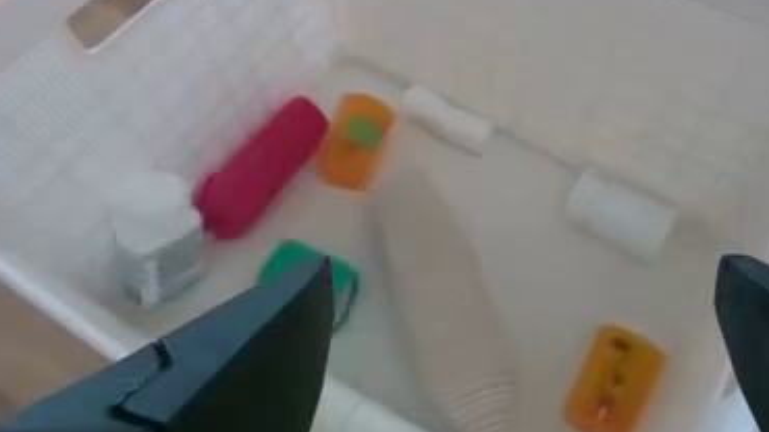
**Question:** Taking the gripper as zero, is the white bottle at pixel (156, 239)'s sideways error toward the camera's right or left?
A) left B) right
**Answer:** A)

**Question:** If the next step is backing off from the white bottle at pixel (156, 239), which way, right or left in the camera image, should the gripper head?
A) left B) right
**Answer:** B)

